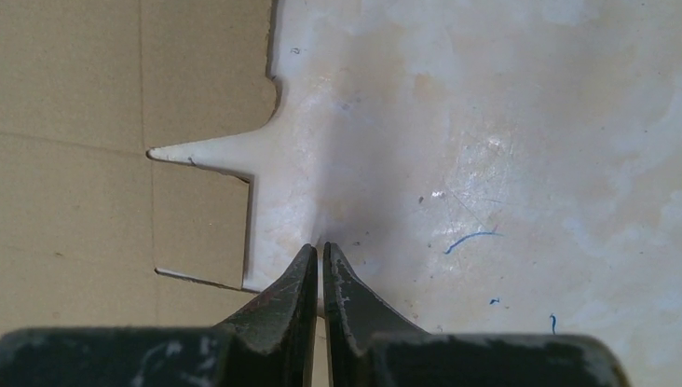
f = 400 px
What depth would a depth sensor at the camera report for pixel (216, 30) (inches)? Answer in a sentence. Along the camera's viewing axis, pixel (216, 30) is 5.2 in out.
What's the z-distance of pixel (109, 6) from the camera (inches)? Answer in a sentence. In this image, the depth of pixel (109, 6) is roughly 5.2 in.
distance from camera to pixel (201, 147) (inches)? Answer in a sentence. The camera sees pixel (201, 147) at a depth of 5.7 in.
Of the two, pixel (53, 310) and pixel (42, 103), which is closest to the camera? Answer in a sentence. Out of pixel (53, 310) and pixel (42, 103), closest to the camera is pixel (42, 103).
